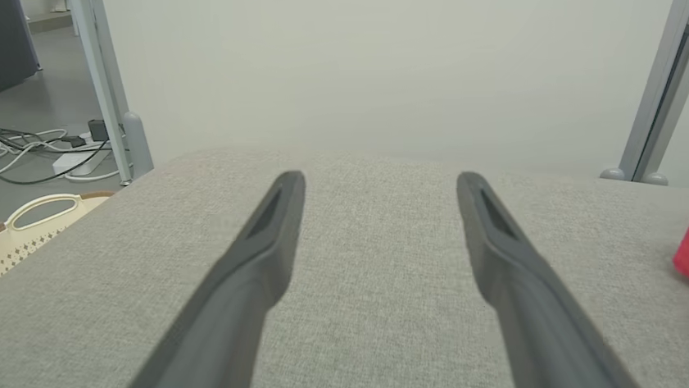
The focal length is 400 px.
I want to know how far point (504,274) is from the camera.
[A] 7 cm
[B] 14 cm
A
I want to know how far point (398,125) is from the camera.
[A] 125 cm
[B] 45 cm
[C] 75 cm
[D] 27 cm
C
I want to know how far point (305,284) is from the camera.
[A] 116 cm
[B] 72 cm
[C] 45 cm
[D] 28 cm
D
